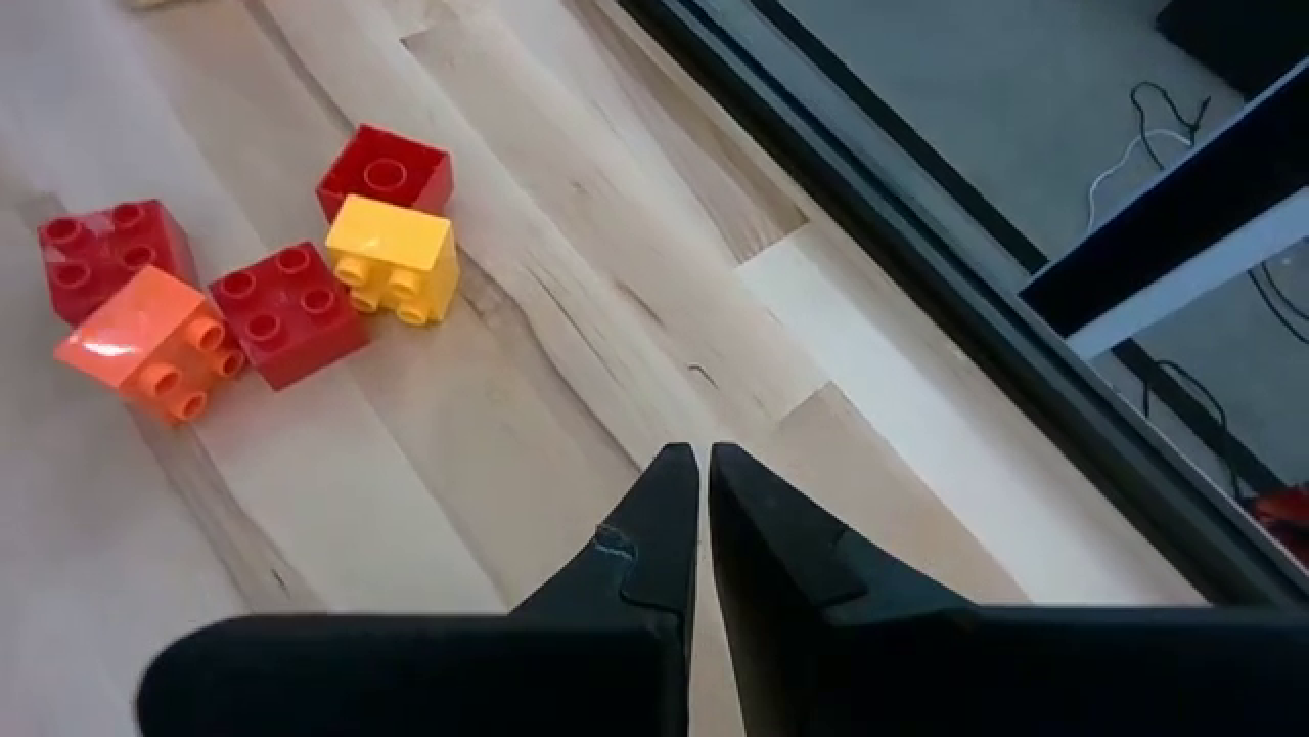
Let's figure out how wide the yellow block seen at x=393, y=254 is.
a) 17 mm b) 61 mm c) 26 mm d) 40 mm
d)
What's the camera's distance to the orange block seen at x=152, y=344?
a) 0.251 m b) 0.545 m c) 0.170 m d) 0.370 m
c)
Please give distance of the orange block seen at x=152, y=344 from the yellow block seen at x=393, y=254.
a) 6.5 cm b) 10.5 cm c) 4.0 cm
a)
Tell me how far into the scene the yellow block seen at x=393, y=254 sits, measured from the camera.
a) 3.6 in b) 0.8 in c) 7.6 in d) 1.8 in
c)
